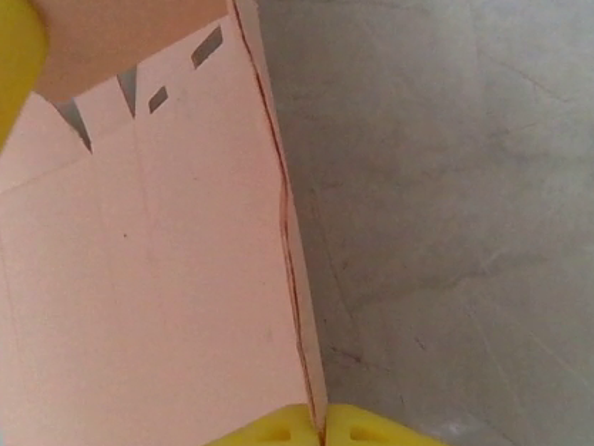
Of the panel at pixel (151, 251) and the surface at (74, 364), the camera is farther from the surface at (74, 364).
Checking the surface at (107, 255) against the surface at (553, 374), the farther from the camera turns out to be the surface at (107, 255).
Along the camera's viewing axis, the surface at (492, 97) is 0.150 m out.
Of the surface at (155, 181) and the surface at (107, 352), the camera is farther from the surface at (107, 352).
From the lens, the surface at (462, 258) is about 0.161 m away.
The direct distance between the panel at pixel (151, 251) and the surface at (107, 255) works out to 0.028 m.
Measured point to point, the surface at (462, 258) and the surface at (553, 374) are 0.040 m apart.
